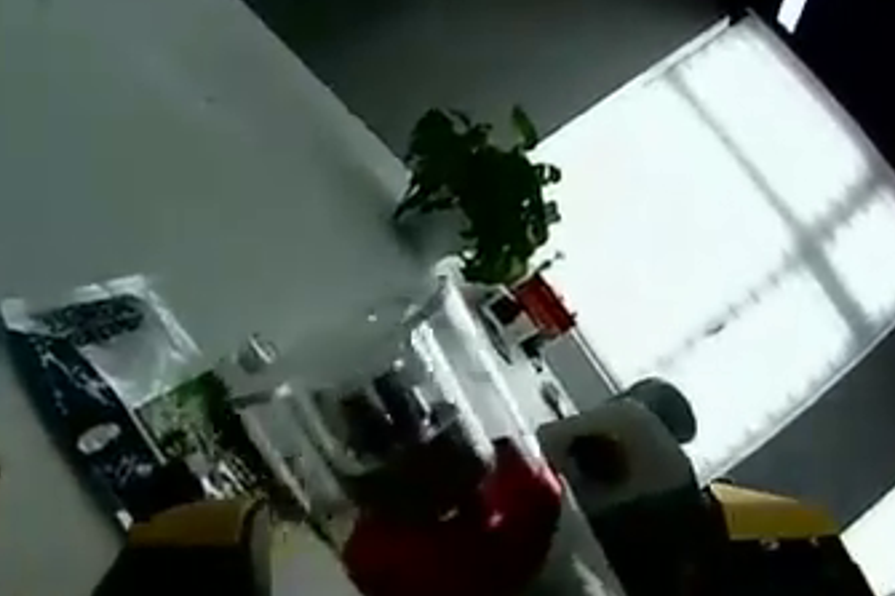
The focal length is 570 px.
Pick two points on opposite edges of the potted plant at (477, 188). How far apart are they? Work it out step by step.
Real size ≈ 32.1 cm
Edges: (472, 279), (482, 124)
Apparent size = √((482 − 472)² + (279 − 124)²) = 155 px
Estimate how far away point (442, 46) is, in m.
2.842
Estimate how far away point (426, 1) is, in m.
2.905
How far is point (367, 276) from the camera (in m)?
0.691
